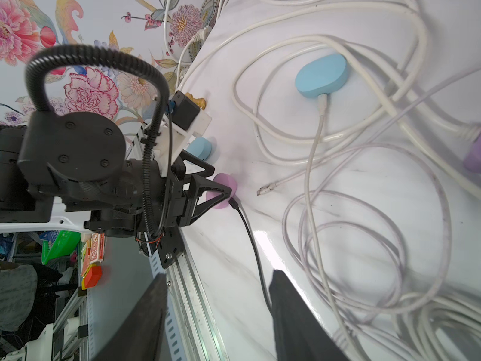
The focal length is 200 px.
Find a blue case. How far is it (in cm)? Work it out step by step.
Location: (322, 74)
Edges: (316, 59), (328, 93)
Size in pixels = √((328 - 316)² + (93 - 59)²) = 36 px
Actual size ≈ 4.7 cm
Distance from the camera = focal length × actual size / size in pixels = 200 × 4.7 / 36 = 26.1 cm
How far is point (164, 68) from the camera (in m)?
0.584
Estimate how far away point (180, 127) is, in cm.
23.0
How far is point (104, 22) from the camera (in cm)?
46.3
